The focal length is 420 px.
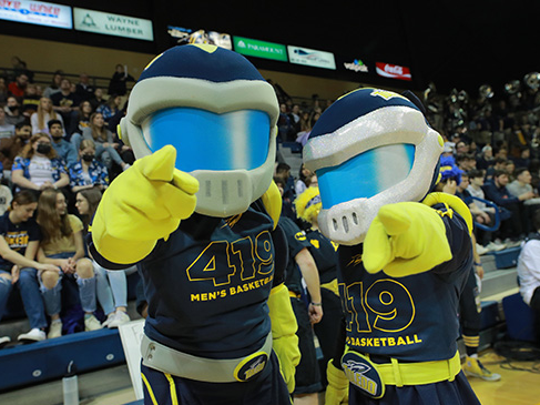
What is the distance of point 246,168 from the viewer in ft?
4.06

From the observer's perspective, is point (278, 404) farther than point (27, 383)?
No

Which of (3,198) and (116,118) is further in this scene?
(116,118)

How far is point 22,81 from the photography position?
6846mm

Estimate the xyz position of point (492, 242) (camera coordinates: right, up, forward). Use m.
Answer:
(3.36, -0.60, 6.24)

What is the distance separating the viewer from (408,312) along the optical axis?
1.31 m

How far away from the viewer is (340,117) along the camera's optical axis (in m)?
1.39

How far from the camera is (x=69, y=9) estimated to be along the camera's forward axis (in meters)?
8.86

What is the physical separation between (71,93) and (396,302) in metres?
6.97

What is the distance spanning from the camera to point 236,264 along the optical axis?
4.21ft

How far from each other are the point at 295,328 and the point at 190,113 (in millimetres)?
875

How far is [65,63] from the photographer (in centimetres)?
913

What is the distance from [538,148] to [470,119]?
1.97 metres

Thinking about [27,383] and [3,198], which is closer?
[27,383]

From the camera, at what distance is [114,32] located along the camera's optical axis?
9288 millimetres

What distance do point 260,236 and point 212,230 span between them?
18 centimetres

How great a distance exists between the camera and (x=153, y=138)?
120 cm

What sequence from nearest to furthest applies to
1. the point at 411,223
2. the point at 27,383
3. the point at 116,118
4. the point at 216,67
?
the point at 411,223
the point at 216,67
the point at 27,383
the point at 116,118

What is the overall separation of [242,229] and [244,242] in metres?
0.05

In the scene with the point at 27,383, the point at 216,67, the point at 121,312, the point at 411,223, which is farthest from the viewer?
the point at 121,312

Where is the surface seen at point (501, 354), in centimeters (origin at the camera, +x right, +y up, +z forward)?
(227, -149, 404)

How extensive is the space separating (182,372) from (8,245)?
258 cm

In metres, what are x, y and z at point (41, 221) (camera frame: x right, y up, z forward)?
(-1.80, -0.15, 3.38)
